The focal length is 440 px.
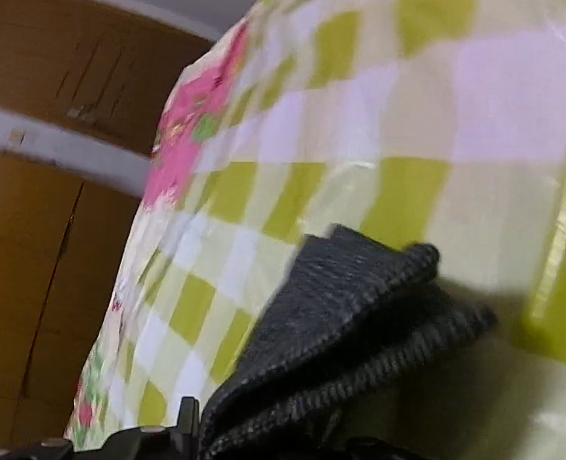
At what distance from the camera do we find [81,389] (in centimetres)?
100.9

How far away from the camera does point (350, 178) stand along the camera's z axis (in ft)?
0.750

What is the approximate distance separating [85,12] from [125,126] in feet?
2.835

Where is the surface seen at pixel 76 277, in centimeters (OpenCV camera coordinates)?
(-107.1, 22.9, 215.9)

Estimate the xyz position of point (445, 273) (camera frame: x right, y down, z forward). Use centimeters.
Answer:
(5.7, 1.3, 14.8)

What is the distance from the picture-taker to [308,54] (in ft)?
1.079

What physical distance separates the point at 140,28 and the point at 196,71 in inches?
83.68

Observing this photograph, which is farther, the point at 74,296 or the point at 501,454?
the point at 74,296

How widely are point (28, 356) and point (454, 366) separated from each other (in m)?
2.493

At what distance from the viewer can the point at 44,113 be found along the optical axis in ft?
8.137

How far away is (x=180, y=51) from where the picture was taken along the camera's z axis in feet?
9.026

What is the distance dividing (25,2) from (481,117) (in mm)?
3182

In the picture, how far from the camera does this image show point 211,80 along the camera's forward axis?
729 millimetres

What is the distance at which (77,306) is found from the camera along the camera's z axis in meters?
2.169

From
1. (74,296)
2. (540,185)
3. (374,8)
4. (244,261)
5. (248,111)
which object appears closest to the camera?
(540,185)

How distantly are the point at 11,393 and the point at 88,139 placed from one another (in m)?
1.621

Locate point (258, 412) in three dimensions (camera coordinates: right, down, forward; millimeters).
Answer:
(-5, 39, 90)

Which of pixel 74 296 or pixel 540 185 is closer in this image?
pixel 540 185

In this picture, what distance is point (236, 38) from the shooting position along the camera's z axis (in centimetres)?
66.1

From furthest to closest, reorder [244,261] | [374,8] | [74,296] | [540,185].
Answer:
[74,296] > [244,261] > [374,8] > [540,185]

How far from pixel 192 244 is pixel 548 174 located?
346 millimetres

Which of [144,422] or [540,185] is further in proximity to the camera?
[144,422]

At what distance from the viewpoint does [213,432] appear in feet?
0.290
